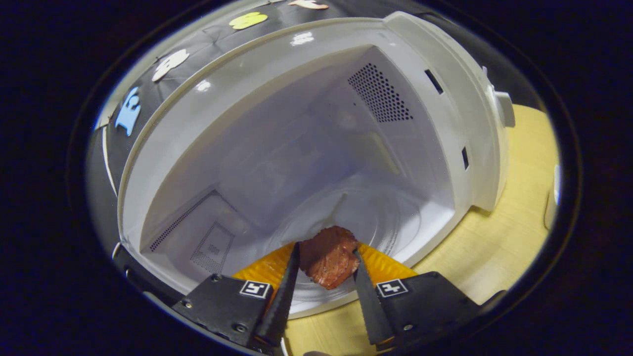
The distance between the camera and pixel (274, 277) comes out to 8 centimetres.
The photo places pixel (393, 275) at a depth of 7 centimetres.
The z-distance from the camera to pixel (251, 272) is 8 centimetres.
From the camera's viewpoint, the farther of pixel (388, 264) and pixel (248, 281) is pixel (388, 264).
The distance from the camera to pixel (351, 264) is 10 centimetres.
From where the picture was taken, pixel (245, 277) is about 7 centimetres away.
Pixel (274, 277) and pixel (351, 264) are 5 centimetres apart.
